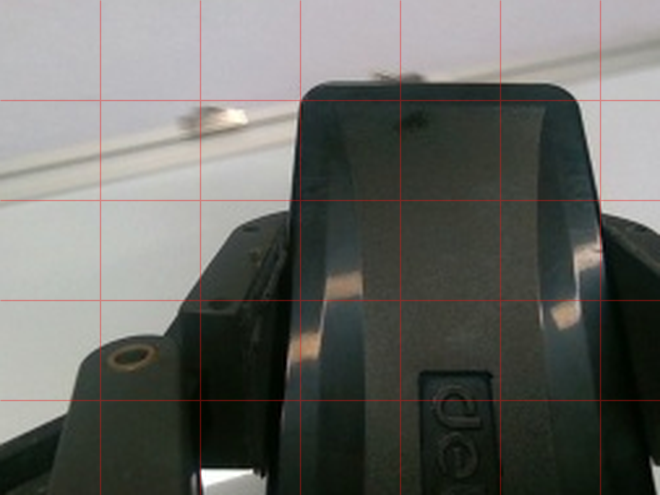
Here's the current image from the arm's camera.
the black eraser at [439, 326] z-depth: 7.9cm
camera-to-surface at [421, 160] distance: 9.5cm
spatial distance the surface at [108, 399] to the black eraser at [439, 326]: 4.3cm
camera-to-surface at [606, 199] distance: 19.1cm
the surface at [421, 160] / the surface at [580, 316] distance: 3.6cm
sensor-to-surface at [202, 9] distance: 25.1cm
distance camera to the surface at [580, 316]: 7.9cm
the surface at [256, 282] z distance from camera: 7.8cm
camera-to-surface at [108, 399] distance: 6.3cm
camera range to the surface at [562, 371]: 7.5cm
